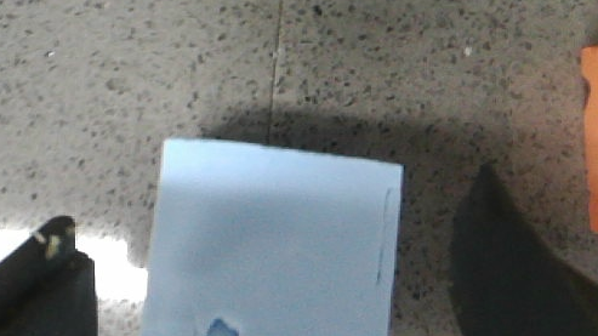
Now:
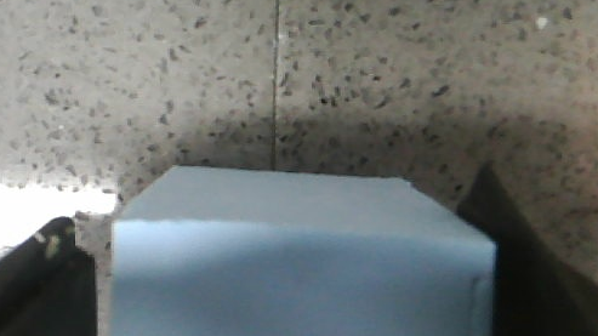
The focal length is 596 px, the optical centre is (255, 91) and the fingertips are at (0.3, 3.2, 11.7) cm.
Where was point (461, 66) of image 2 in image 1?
[408, 79]
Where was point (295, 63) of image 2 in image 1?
[288, 70]
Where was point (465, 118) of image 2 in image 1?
[409, 117]
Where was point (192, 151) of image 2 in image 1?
[209, 129]
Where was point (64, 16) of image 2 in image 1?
[125, 27]
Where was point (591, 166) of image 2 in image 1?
[501, 158]
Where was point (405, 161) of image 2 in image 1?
[365, 147]
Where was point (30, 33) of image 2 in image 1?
[100, 37]
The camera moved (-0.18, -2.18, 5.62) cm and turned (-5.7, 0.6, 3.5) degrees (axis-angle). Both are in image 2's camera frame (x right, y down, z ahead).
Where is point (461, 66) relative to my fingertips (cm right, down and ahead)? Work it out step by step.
Match in image 1: (408, 79)
Lens distortion: small
With the camera's turn undone = (408, 79) rotated by (5.7, -0.6, -3.5) degrees = (400, 10)
Parallax in x = 400 - 461 = -61 px
Pixels from centre = 400 - 255 = 145 px
Depth = (focal length * move right - pixels from centre * move ahead) / parallax = (596 * (-0.18) - 145 * 5.62) / (-61) = (-107.28 - 814.9) / (-61) = -922.18 / (-61) = 15.1 cm
Right of the camera = (x - centre x) * depth / focal length = (461 - 255) * 15.1 / 596 = 5.2 cm
Down from the camera = (y - centre y) * depth / focal length = (66 - 91) * 15.1 / 596 = -0.6 cm
From the fingertips = (right, down, depth) - fingertips = (5.2, -0.6, 15.1) - (0.3, 3.2, 11.7) = (4.9, -3.8, 3.4) cm
Would closing now pinch that exact spot? no
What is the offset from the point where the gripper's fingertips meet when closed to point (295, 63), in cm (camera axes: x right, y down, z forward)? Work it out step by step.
Match in image 1: (288, 70)
Lens distortion: small
With the camera's turn undone = (288, 70) rotated by (5.7, -0.6, -3.5) degrees = (279, 8)
Parallax in y = 8 - 63 = -55 px
Pixels from centre = 8 - 91 = -83 px
Depth = (focal length * move down - pixels from centre * move ahead) / parallax = (596 * (-2.18) - (-83) * 5.62) / (-55) = (-1299.28 - (-466.46)) / (-55) = -832.82 / (-55) = 15.1 cm
Right of the camera = (x - centre x) * depth / focal length = (295 - 255) * 15.1 / 596 = 1.0 cm
Down from the camera = (y - centre y) * depth / focal length = (63 - 91) * 15.1 / 596 = -0.7 cm
From the fingertips = (right, down, depth) - fingertips = (1.0, -0.7, 15.1) - (0.3, 3.2, 11.7) = (0.7, -3.9, 3.4) cm
Would closing now pinch that exact spot? no
